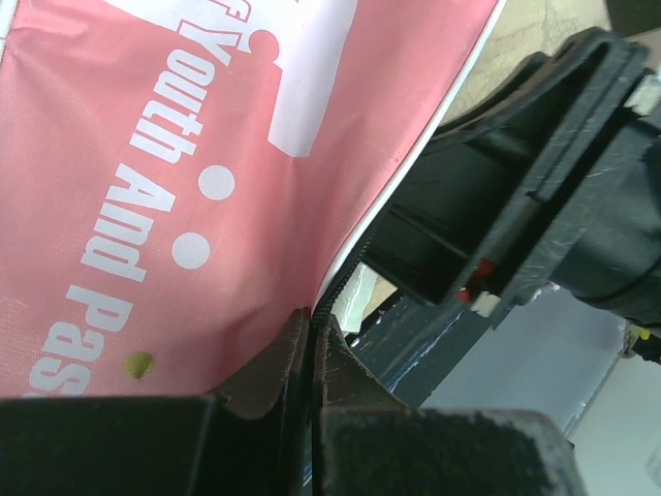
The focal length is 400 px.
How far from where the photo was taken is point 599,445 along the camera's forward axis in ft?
6.272

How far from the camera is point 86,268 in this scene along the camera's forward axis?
135 millimetres

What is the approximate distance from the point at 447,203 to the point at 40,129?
0.135 meters

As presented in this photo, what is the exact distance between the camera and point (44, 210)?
12.8 cm

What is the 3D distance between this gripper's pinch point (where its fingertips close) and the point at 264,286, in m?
0.023

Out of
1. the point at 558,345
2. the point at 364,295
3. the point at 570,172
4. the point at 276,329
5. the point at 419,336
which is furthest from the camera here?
the point at 558,345

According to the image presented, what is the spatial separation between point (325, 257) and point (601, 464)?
2.364m

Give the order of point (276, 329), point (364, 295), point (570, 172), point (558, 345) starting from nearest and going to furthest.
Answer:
point (570, 172)
point (276, 329)
point (364, 295)
point (558, 345)

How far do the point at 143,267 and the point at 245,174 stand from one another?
0.166 feet

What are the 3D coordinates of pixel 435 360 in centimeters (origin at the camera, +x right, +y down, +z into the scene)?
(8.4, 9.3, 34.4)

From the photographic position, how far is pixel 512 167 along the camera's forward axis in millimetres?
132

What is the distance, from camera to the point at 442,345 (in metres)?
0.346

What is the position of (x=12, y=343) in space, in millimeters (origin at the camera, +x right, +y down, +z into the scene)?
(-106, 30, 129)

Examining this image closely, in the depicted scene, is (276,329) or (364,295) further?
(364,295)

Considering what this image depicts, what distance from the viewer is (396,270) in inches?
5.96

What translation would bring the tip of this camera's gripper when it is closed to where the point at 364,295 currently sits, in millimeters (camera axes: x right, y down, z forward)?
(24, 1, 87)

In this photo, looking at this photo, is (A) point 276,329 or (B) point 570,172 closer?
(B) point 570,172

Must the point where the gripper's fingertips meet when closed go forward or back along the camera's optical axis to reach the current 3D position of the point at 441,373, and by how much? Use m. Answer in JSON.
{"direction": "forward", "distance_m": 0.207}

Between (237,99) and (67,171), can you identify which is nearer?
(67,171)

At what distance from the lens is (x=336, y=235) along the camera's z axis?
131mm

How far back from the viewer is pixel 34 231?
0.128m

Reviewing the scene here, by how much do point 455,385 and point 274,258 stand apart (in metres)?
0.290

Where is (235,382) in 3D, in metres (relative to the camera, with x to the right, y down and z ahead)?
(-0.020, 0.026, 0.081)

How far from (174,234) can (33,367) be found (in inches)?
2.51

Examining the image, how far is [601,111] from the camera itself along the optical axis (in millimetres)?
114

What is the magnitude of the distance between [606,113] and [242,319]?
0.137m

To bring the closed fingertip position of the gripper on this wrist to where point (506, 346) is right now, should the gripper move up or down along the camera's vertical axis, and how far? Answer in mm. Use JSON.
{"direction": "down", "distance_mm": 78}
